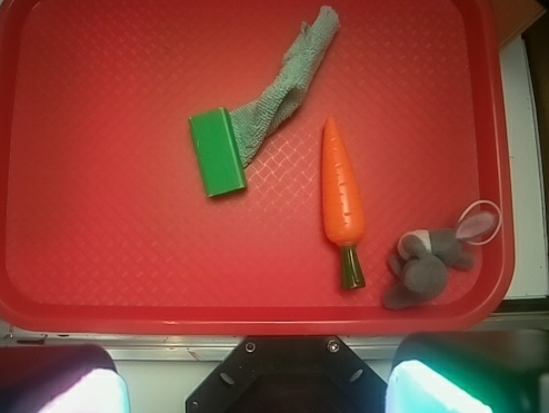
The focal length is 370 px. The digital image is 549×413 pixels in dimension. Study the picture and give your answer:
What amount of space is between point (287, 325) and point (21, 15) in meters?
0.342

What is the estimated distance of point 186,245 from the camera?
0.283 m

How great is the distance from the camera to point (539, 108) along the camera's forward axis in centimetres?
31.9

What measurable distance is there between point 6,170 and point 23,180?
0.017 metres

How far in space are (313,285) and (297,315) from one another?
28mm

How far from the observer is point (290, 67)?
0.273 meters

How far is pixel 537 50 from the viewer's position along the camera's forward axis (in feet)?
1.038

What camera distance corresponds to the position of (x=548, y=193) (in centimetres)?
30.8

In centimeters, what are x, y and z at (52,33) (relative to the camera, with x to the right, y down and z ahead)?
(-18.9, -14.9, 29.8)

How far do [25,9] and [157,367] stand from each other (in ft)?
1.061

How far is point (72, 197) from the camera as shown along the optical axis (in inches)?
11.08

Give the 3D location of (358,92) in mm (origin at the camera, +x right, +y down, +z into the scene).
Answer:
(68, -92, 308)

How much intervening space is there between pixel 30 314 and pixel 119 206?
108 mm

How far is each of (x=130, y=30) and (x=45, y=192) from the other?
5.99 inches

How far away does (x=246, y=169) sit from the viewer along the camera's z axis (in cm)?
29.3

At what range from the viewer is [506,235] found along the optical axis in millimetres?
283

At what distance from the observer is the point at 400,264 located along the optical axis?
28.1 cm

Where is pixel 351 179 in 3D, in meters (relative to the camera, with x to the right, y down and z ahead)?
(0.057, -0.020, 0.279)
